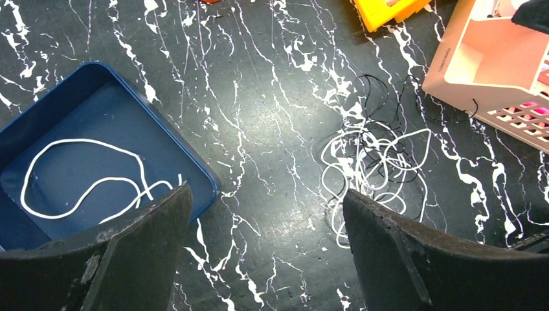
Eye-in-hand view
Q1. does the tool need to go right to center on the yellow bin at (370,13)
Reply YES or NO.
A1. YES

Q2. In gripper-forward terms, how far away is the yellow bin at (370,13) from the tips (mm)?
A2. About 249 mm along the axis.

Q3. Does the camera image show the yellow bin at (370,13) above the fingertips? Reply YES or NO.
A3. YES.

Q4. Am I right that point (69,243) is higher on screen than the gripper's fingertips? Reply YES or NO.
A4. NO.

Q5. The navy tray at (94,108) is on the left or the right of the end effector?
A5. Left!

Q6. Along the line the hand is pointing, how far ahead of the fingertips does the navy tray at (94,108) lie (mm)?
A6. Around 163 mm to go.

